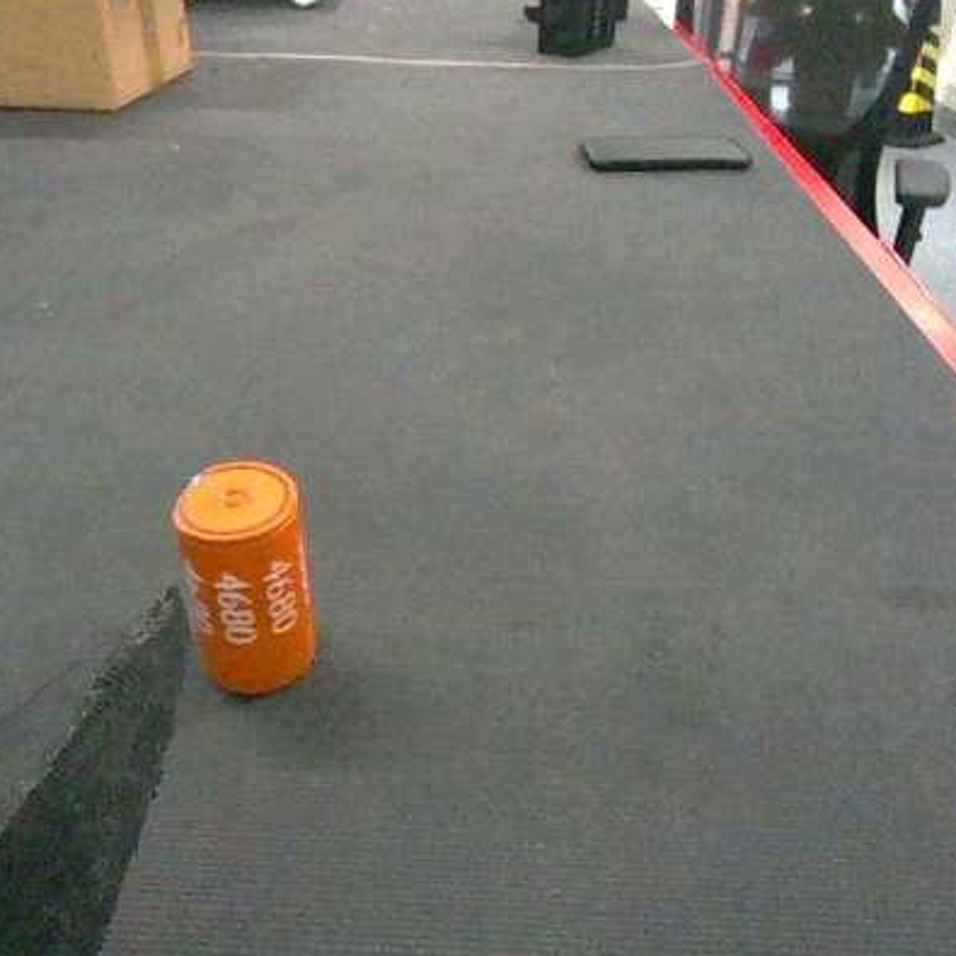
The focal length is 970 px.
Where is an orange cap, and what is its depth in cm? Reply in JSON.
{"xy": [243, 577], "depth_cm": 34.2}
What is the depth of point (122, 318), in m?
0.672
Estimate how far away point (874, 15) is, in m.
1.741
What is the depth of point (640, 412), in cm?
57.1
